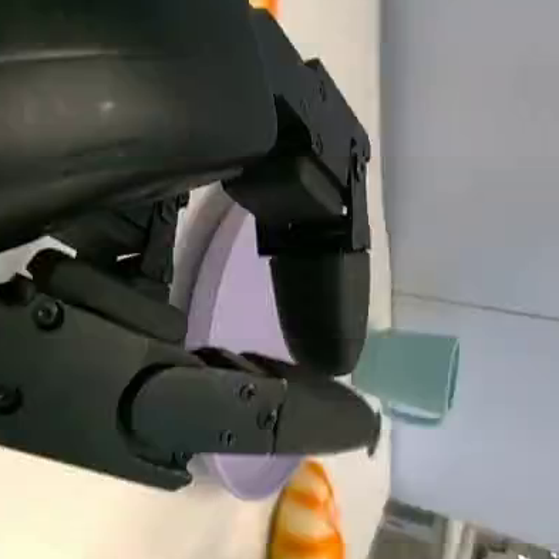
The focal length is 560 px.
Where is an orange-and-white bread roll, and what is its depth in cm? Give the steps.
Position in the image: (307, 542)
Edge pixels: (272, 531), (340, 531)
Apparent size = 340 − 272 = 68 px
True size ≈ 5.5 cm
Depth = focal length × true size / apparent size = 560 × 5.5 / 68 = 45.3 cm
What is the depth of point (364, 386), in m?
0.569
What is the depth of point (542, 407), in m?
0.661
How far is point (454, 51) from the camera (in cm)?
52.5
